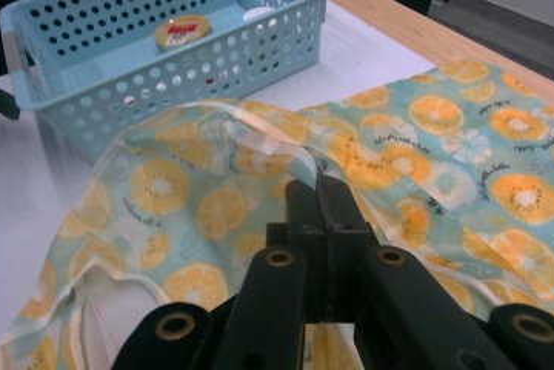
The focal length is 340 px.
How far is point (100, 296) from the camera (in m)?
0.242
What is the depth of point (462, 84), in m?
0.336
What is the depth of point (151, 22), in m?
0.444
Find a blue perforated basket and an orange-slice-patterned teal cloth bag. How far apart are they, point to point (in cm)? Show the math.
Blue perforated basket: at (91, 59), depth ≈ 42.9 cm
Orange-slice-patterned teal cloth bag: at (476, 173), depth ≈ 27.4 cm
Gap across the image ≈ 43.4 cm
Depth gap = 42.9 − 27.4 = 15.5 cm
Total distance = √(gap across the image² + depth gap²) = √(43.4² + 15.5²) = 46.1 cm
